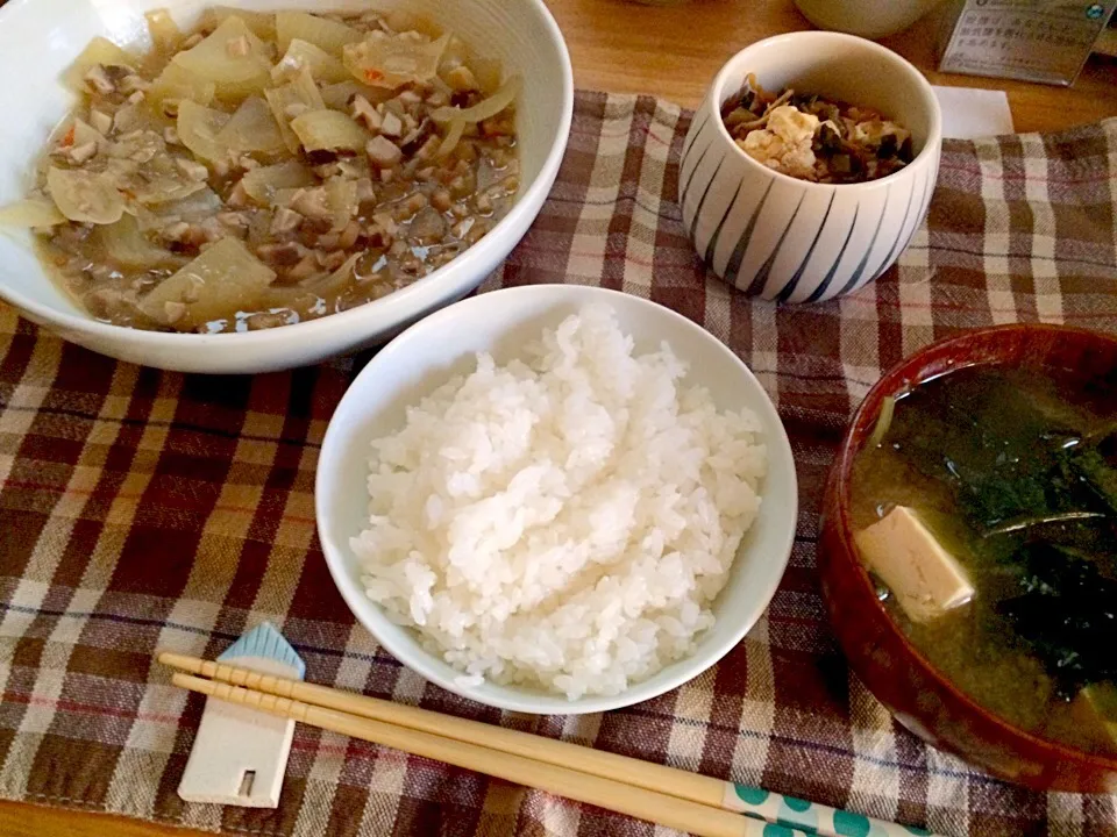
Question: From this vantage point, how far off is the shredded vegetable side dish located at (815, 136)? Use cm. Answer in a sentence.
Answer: The distance between the lens and the shredded vegetable side dish located at (815, 136) is 35.8 centimeters.

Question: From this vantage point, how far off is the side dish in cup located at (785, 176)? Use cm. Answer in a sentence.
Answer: The distance between the lens and the side dish in cup located at (785, 176) is 34.1 centimeters.

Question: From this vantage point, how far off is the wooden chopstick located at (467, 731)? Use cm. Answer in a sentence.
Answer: The distance between the lens and the wooden chopstick located at (467, 731) is 30.0 centimeters.

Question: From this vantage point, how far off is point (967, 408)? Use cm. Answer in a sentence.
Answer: The distance between the lens and point (967, 408) is 31.4 centimeters.

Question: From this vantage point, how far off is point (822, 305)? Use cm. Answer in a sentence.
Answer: The distance between the lens and point (822, 305) is 38.6 centimeters.

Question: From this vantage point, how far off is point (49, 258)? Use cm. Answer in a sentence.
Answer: The distance between the lens and point (49, 258) is 35.6 centimeters.

